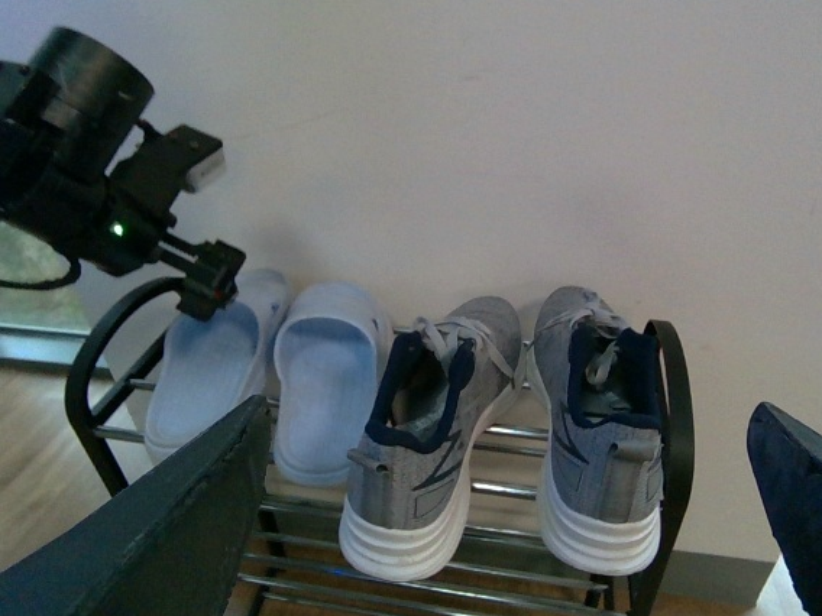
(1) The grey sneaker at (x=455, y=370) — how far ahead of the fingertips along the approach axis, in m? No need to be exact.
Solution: 0.24
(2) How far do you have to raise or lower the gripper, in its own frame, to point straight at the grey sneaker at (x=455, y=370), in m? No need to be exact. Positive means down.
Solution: 0.18
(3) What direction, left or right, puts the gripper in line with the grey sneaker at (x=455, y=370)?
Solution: left
